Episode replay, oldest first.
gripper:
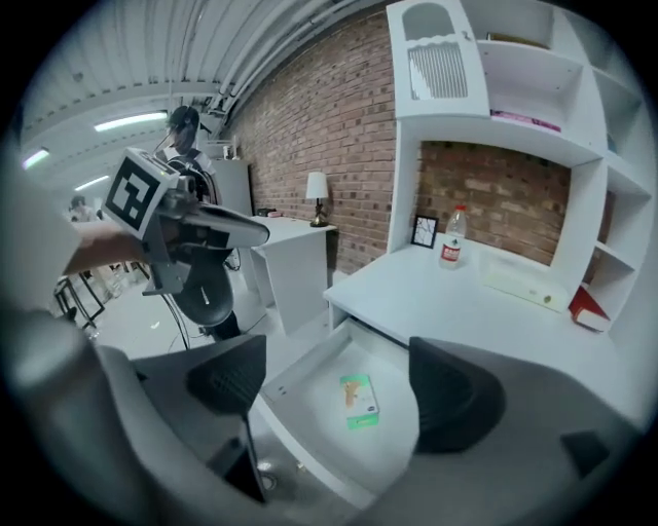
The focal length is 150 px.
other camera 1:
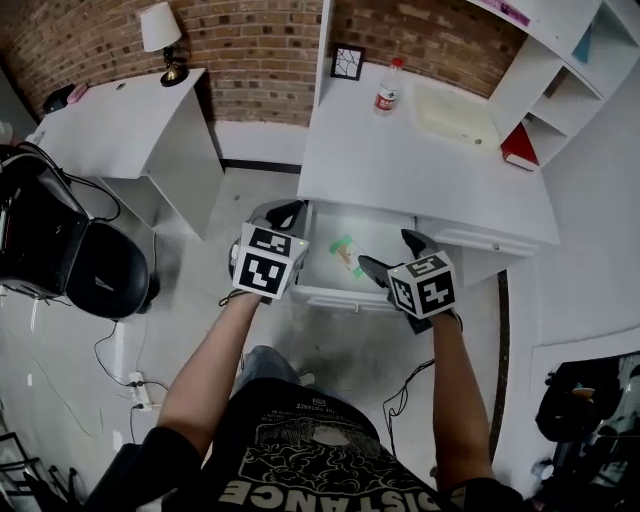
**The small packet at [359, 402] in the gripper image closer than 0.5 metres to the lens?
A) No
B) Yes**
B

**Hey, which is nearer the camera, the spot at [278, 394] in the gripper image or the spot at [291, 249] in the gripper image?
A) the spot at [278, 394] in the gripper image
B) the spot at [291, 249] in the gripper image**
A

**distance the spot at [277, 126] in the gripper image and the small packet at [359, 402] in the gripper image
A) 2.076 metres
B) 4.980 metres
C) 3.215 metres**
A

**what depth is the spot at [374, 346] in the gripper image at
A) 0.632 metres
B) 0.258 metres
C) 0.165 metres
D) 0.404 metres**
D

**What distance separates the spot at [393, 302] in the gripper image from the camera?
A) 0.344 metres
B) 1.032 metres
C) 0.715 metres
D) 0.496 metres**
A

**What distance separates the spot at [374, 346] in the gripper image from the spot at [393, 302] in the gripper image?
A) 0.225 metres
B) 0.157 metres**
B

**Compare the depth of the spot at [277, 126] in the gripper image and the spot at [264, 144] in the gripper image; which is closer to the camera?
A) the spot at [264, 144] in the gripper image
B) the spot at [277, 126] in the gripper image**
B

